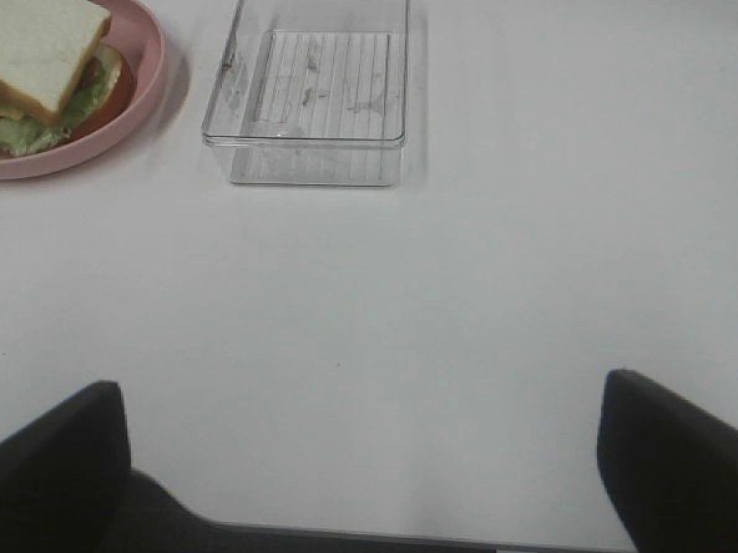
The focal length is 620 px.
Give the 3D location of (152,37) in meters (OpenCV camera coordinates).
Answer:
(-0.172, -0.190, 0.489)

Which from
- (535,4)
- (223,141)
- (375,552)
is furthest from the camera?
(535,4)

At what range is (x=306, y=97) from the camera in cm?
47.9

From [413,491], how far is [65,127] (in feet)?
1.108

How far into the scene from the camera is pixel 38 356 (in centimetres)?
36.6

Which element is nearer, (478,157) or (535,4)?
(478,157)

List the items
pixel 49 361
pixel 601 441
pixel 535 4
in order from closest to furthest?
pixel 601 441, pixel 49 361, pixel 535 4

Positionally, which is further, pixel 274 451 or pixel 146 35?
pixel 146 35

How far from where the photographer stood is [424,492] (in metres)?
0.318

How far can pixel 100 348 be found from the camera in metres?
0.367

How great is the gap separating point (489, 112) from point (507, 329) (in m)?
0.181

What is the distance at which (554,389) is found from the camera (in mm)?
345

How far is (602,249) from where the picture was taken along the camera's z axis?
0.392 metres

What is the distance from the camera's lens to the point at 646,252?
39.0cm

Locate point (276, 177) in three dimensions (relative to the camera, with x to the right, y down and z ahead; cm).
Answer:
(-6.4, -6.8, 42.5)

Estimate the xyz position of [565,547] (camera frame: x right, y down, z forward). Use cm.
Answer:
(9.3, 12.8, 30.4)

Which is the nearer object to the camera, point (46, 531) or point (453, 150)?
point (46, 531)

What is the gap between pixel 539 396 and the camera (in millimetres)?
343

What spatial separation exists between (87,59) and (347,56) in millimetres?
196

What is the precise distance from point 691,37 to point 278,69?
32.9cm

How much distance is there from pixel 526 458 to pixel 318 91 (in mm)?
310

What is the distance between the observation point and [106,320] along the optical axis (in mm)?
377

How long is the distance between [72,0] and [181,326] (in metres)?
0.269
